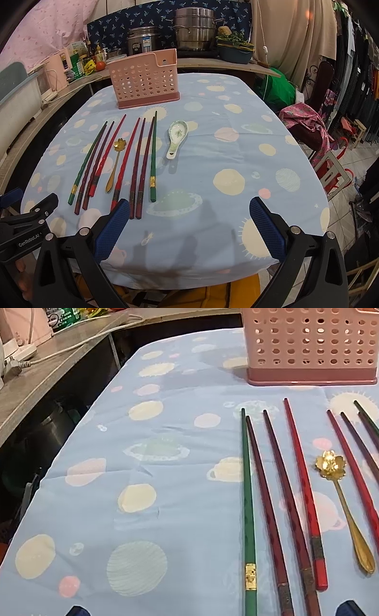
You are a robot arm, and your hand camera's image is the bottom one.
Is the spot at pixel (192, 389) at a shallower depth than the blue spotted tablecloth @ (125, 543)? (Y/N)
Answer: N.
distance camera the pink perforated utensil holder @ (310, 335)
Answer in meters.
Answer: 0.321 m.
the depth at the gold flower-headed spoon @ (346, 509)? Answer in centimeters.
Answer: 20.6 cm.
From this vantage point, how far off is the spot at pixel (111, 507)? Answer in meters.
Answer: 0.256 m.
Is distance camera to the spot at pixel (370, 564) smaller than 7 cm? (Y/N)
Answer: N.
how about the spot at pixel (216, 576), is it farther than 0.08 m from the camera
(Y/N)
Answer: Y.
